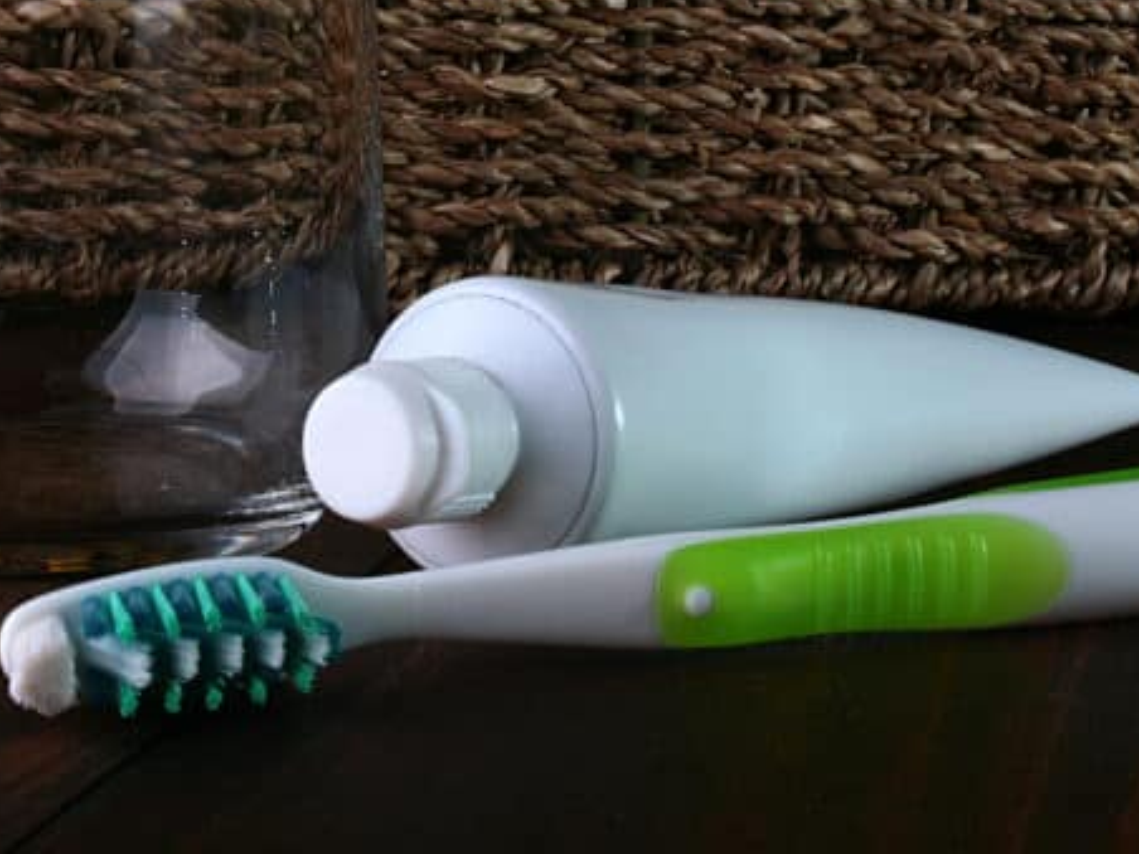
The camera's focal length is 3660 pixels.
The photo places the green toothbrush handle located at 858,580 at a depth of 0.385 m.
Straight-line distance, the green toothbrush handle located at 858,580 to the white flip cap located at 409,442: 0.049 m.
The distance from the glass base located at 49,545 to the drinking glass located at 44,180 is 0.040 m.
